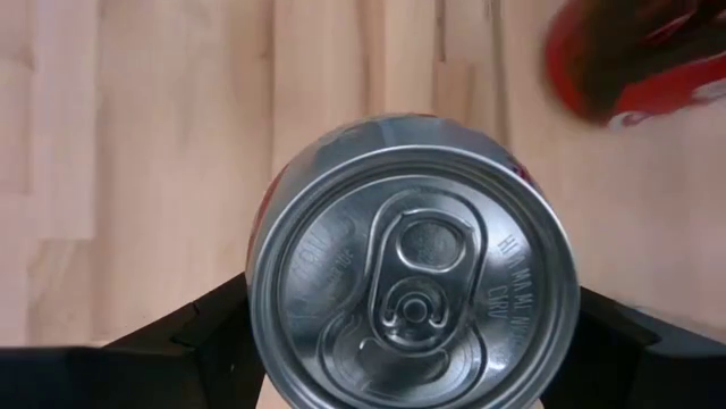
Q1. Tell me the sideways offset of the red can located at (636, 50) relative to the end effector.
A1. Right 8.5 cm

Q2. wrist view, how much up or down to line the jaws with the red can located at (636, 50)?
A2. Up 6.2 cm

Q3. How far is the fingertip position from the silver can located at (414, 299)?
A3. Approximately 3.9 cm

